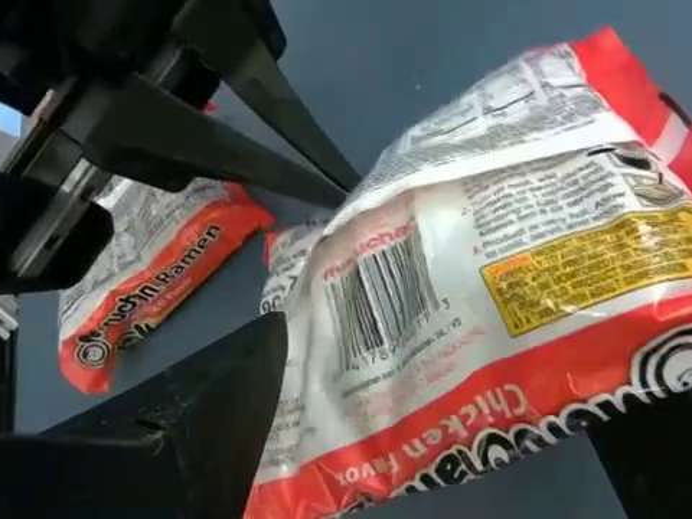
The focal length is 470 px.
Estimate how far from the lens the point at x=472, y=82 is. 6.7 in, roughly.
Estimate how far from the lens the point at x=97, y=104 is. 5.7 in, roughly.
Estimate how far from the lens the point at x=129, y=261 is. 8.6 in, roughly.
